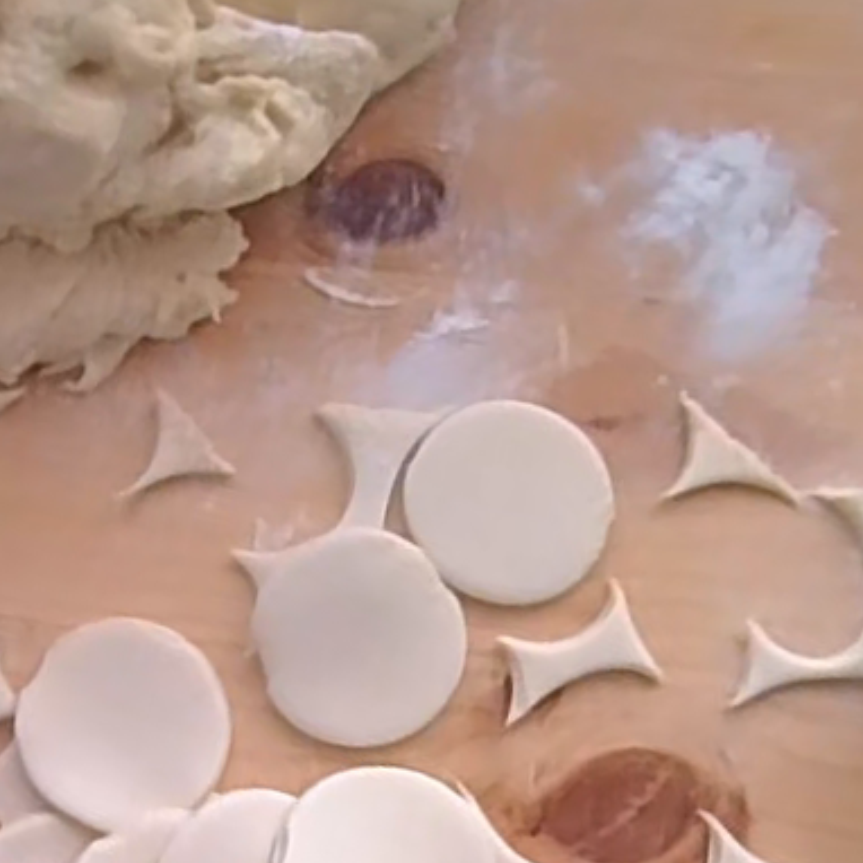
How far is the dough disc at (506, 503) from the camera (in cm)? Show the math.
Opposite edges: (401, 500), (613, 500)
Real size ≈ 7.5 cm
Size in pixels = 613 − 401 = 212 px
Focal length ≈ 1340 px
Depth = focal length × real size ÷ size in pixels = 1340 × 7.5 ÷ 212 = 47.4 cm
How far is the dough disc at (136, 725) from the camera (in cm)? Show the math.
Opposite edges: (14, 725), (231, 725)
Real size ≈ 7.3 cm
Size in pixels = 231 − 14 = 217 px
Depth = focal length × real size ÷ size in pixels = 1340 × 7.3 ÷ 217 = 45.1 cm
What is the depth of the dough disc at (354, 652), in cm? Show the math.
Opposite edges: (251, 638), (467, 638)
Real size ≈ 7.4 cm
Size in pixels = 467 − 251 = 216 px
Depth = focal length × real size ÷ size in pixels = 1340 × 7.4 ÷ 216 = 45.9 cm
